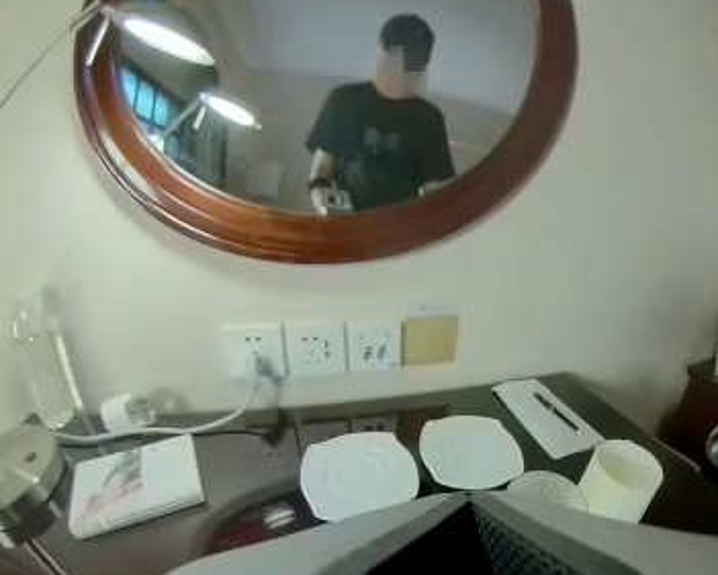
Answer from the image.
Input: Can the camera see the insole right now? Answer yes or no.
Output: No
Input: From where this photo was taken, how far away is the point at column 704, row 336? Round it.
Output: 0.65 m
